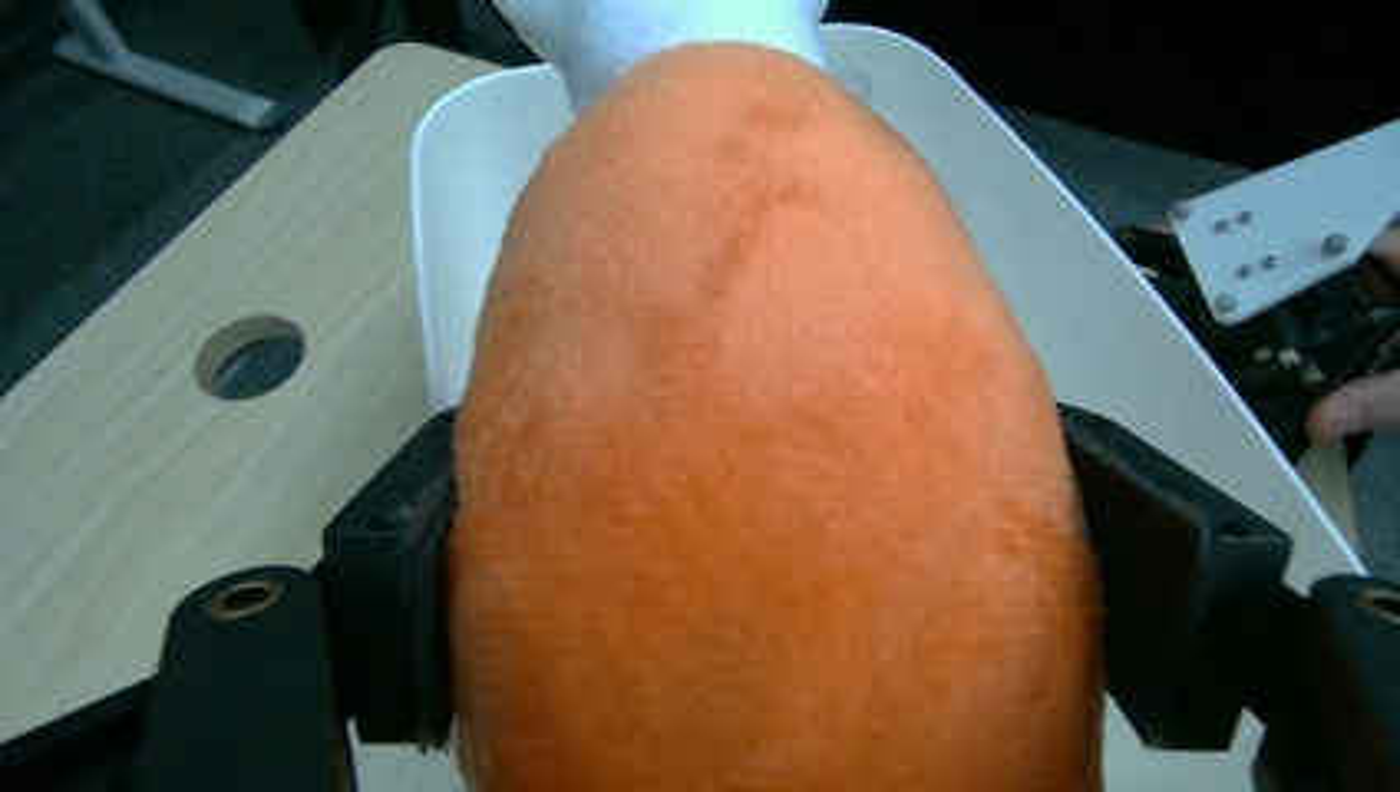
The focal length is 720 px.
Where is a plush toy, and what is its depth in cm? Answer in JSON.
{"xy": [774, 579], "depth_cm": 6.0}
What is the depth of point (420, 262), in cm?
18.3
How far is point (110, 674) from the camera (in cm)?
26.6
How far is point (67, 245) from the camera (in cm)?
119.5
